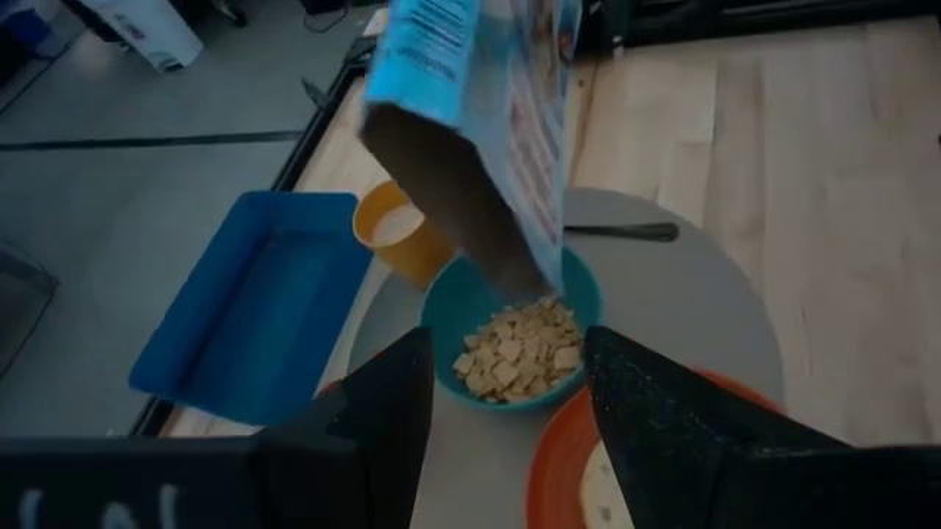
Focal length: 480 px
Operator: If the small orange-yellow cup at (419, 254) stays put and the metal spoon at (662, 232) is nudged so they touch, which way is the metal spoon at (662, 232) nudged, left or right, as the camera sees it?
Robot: left
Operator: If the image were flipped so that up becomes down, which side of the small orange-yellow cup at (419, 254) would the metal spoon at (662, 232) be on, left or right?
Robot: right
